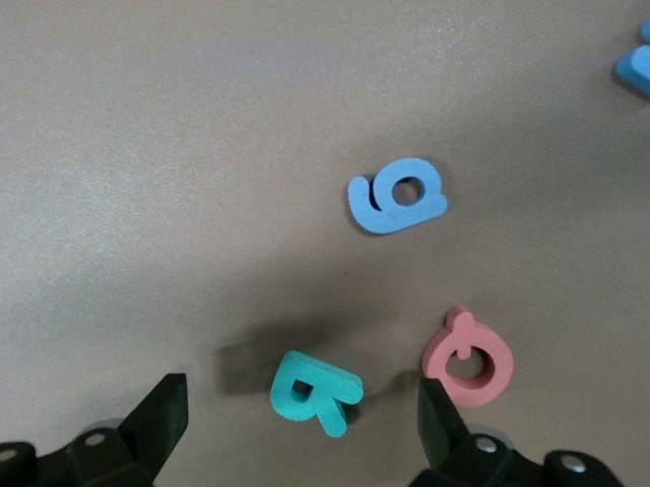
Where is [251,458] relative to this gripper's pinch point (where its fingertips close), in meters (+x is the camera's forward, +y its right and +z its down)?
(0.005, -0.023, 0.029)

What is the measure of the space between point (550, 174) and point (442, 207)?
0.143ft

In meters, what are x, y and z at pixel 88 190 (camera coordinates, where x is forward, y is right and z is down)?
(0.149, -0.091, -0.022)

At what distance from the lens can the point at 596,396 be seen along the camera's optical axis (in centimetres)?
15.9

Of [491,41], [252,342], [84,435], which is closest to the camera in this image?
[84,435]

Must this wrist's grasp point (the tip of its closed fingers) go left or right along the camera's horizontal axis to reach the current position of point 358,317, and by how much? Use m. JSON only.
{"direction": "right", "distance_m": 0.022}

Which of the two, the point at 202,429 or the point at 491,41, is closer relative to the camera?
the point at 491,41

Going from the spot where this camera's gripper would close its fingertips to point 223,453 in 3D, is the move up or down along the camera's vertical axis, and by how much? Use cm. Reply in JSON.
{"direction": "down", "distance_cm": 2.6}

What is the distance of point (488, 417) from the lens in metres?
0.162

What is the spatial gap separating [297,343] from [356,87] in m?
0.100

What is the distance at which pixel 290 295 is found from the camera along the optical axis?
0.155 m

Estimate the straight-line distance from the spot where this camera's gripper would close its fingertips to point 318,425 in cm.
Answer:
1.4

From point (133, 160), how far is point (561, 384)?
0.190m

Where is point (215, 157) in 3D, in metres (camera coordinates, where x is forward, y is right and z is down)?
(0.145, -0.042, -0.033)

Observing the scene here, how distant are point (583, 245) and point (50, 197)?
0.204 m

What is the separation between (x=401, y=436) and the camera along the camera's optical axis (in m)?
0.165

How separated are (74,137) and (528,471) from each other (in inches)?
7.16

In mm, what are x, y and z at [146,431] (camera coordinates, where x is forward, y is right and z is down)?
(118, -55, 56)

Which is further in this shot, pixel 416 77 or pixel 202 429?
pixel 202 429

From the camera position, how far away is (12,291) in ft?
0.515

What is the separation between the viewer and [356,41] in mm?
137

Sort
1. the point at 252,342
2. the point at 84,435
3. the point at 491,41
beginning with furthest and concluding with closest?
1. the point at 252,342
2. the point at 491,41
3. the point at 84,435

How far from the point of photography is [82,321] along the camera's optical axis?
159 mm

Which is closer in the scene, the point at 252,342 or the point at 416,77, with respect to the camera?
the point at 416,77

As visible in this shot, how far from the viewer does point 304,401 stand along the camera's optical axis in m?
0.157

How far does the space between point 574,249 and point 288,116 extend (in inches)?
4.65

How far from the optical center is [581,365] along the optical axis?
0.515 feet
